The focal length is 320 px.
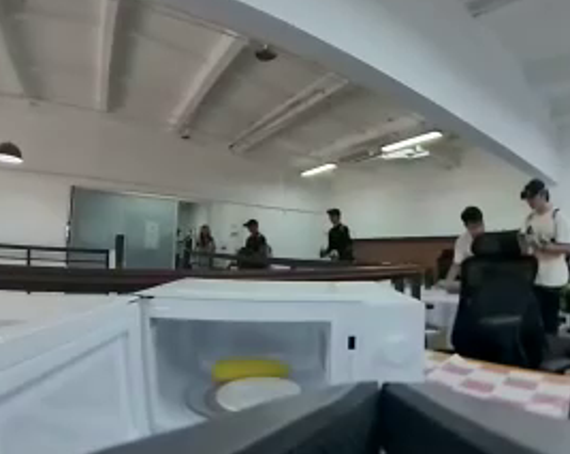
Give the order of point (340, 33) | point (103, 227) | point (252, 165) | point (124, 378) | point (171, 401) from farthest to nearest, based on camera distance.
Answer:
1. point (252, 165)
2. point (103, 227)
3. point (340, 33)
4. point (171, 401)
5. point (124, 378)

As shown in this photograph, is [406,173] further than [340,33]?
Yes

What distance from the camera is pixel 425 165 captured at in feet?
16.084

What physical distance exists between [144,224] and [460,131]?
4.850 meters

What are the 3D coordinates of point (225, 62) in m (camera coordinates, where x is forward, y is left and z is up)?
(3.635, 0.764, 1.915)

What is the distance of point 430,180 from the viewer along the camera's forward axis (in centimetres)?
481.9

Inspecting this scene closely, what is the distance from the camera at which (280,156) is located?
19.500 feet

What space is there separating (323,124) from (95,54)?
3417 mm

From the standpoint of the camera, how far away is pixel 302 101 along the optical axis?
14.410ft

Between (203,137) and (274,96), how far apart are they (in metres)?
1.770

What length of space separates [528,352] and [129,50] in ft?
16.217

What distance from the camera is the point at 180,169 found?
556.0 cm

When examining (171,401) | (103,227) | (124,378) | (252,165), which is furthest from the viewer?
(252,165)

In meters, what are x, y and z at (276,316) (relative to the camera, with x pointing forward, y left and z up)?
(0.489, 0.016, -0.136)

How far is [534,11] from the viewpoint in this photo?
2.096 m

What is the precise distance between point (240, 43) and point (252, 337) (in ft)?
11.029

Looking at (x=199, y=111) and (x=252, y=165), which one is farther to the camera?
(x=252, y=165)

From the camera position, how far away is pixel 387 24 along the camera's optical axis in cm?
175.9

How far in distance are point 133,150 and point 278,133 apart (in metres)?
2.415

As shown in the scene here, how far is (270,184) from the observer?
5850mm

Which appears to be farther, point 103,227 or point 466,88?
point 103,227

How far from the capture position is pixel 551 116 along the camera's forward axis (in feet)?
11.091

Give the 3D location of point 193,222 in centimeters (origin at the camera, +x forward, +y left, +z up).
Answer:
(549.4, 153.8, 6.9)
